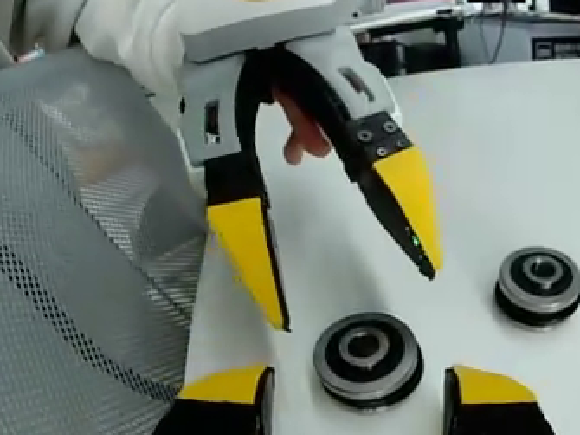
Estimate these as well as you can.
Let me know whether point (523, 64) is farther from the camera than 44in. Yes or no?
No
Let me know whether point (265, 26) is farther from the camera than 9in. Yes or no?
No
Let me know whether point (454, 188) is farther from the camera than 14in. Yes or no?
No
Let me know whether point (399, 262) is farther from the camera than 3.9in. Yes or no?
Yes
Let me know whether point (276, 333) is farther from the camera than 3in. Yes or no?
Yes
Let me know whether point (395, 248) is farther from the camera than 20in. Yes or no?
No
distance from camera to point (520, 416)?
2.6in
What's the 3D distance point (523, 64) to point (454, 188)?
20.7in
